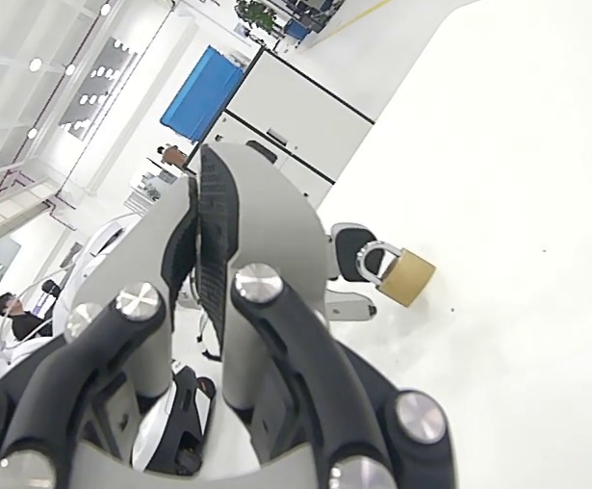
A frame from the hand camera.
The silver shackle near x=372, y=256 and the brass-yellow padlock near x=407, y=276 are 3 cm apart.
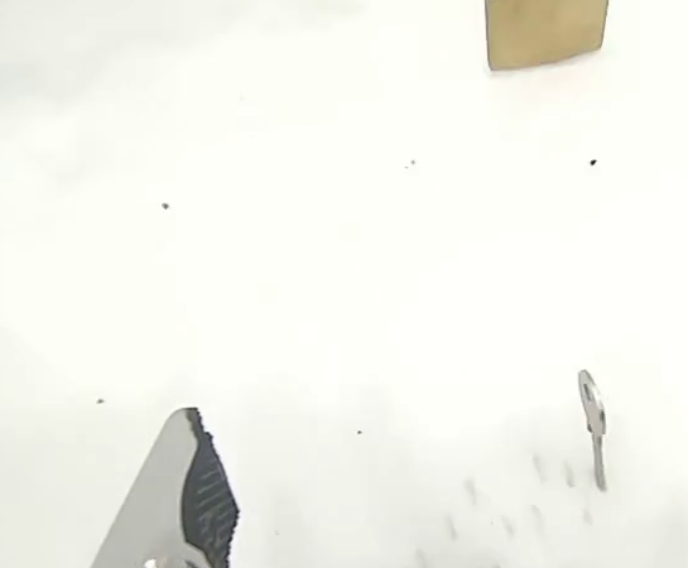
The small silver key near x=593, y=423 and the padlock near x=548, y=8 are 15 cm apart.
